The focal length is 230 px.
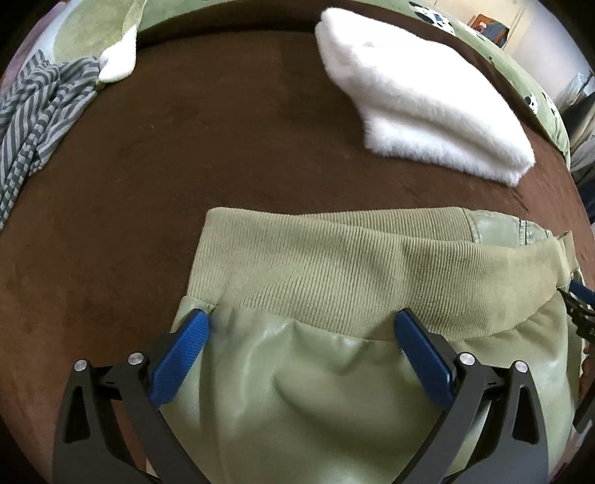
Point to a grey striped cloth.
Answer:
[34, 112]

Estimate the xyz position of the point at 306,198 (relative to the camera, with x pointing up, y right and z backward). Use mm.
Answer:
(35, 6, -162)

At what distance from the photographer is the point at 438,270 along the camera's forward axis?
111mm

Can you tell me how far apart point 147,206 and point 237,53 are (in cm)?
26.7

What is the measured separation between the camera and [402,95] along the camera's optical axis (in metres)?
0.135

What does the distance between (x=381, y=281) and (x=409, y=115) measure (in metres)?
0.132

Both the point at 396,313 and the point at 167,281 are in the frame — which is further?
the point at 167,281

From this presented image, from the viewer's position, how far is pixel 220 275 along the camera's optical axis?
12.0cm

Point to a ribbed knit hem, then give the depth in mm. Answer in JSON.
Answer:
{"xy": [335, 268], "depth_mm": 116}

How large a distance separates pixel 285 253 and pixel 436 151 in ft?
0.548

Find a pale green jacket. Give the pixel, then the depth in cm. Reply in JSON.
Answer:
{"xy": [335, 380], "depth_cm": 10.0}

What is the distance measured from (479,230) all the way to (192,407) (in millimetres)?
208

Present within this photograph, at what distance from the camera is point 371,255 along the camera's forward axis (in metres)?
0.116

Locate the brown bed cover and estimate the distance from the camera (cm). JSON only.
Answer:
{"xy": [223, 149], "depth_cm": 16.9}

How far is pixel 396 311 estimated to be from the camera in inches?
4.31

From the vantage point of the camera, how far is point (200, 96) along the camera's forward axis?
0.630 feet

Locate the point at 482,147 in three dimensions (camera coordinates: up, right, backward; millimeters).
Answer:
(98, 183, -157)

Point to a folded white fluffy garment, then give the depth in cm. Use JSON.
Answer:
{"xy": [420, 101], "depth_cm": 13.8}

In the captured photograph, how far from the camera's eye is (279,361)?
0.104 m

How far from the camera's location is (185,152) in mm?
164

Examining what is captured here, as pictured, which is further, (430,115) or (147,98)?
(147,98)

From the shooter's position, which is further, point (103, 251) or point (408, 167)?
point (408, 167)
